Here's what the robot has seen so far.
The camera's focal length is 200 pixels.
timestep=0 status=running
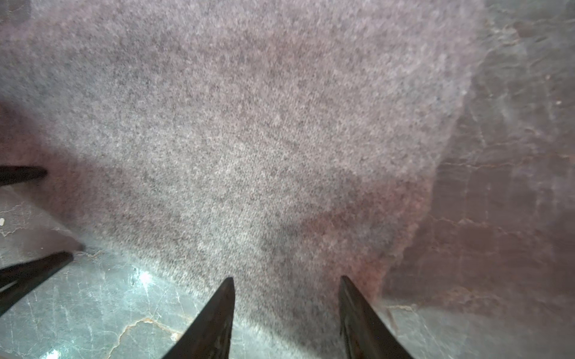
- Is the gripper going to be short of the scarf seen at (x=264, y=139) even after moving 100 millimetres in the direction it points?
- no
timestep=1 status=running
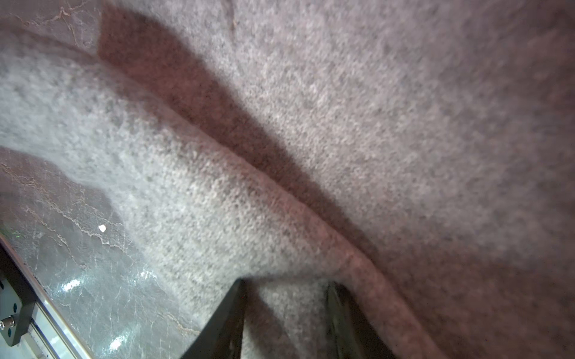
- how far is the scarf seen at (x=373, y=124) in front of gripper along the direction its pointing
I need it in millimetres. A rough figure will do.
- ~34 millimetres
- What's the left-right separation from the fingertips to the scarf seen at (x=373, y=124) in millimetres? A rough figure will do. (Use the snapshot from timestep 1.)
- 42 millimetres right
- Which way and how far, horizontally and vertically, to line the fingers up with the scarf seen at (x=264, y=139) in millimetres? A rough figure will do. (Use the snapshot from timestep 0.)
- 12 millimetres left, then 54 millimetres up
